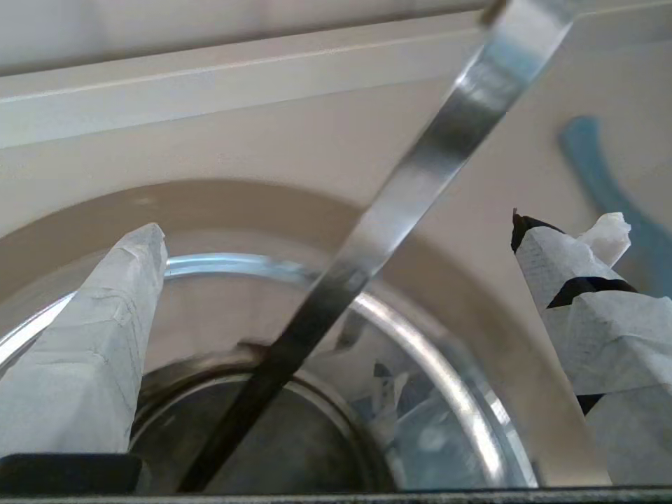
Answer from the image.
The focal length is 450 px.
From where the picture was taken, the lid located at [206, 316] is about 18.4 cm away.
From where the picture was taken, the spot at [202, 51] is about 21.7 cm away.
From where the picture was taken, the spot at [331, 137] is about 23.6 cm away.
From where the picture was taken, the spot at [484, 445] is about 18.1 cm away.
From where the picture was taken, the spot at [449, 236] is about 22.2 cm away.
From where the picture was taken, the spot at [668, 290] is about 21.7 cm away.
